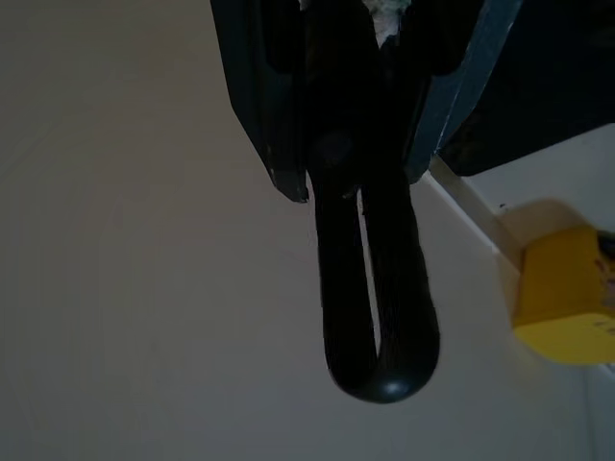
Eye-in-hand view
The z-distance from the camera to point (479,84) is 2.8 in.
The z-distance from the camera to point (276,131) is 2.8 in.
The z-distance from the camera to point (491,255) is 35.7 in.
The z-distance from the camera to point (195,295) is 16.9 in.
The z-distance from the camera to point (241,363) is 17.5 in.
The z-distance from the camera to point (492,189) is 34.8 in.
